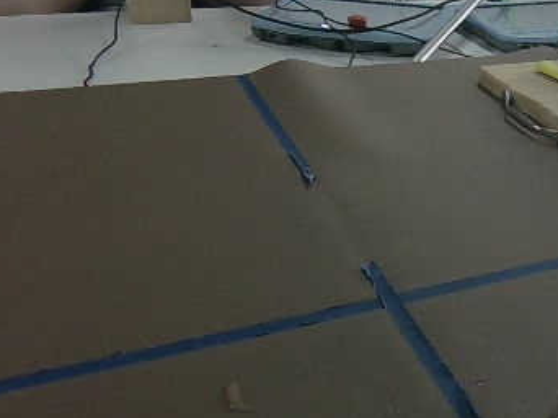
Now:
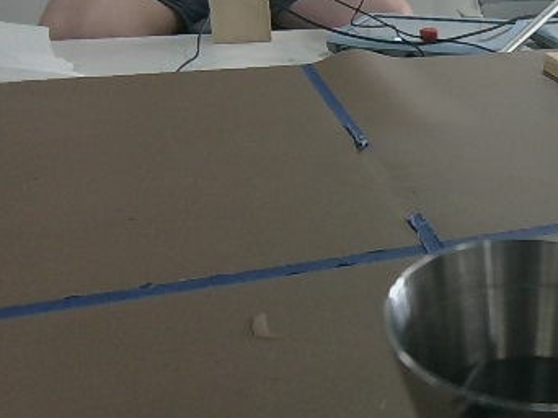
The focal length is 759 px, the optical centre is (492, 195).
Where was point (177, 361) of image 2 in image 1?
out of view
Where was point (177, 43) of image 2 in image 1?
[91, 23]
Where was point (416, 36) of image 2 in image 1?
[344, 24]
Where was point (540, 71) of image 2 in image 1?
[475, 83]
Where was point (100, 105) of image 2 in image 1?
[32, 128]
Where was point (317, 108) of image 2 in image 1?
[259, 132]
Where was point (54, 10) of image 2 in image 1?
out of view
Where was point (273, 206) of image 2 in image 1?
[229, 255]
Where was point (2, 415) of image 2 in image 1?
out of view
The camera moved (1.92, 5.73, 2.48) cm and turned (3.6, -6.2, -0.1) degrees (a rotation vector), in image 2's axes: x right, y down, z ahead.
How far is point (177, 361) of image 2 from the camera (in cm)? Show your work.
Same point in image 1: out of view, so can't triangulate
Depth by eye ≈ 29.6 cm
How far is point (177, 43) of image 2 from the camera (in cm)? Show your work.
Same point in image 1: (91, 23)
Lens distortion: small
Corrected for the turn = (91, 23) rotated by (-3.6, 6.2, 0.1) degrees = (195, 79)
Shift in y = 79 − 43 = 36 px
Pixels from centre = 79 − 195 = -116 px
Depth = (focal length × move down − pixels from centre × move ahead) / shift = (759 × 5.73 − (-116) × 2.48) / 36 = (4349.07 − (-287.68)) / 36 = 4636.75 / 36 = 128.8 cm
